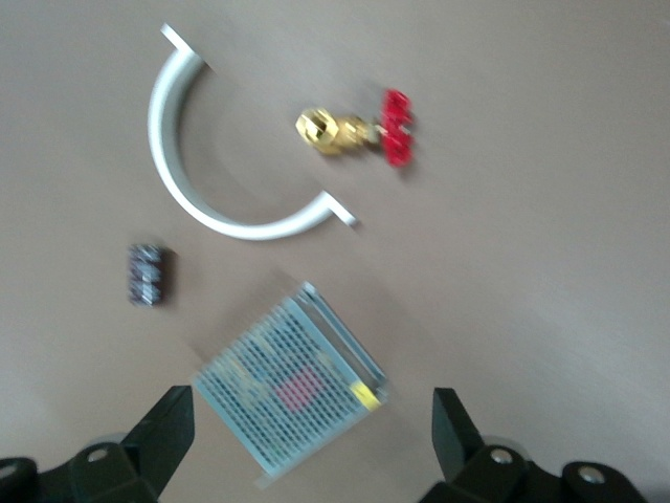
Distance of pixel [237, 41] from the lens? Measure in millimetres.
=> 314 millimetres.
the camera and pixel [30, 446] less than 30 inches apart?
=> Yes.
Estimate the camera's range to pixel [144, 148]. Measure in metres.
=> 0.338 metres.
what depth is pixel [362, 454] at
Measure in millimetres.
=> 343 millimetres.
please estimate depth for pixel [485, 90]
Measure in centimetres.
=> 29.2 centimetres.
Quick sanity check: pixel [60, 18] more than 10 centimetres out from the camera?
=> Yes.
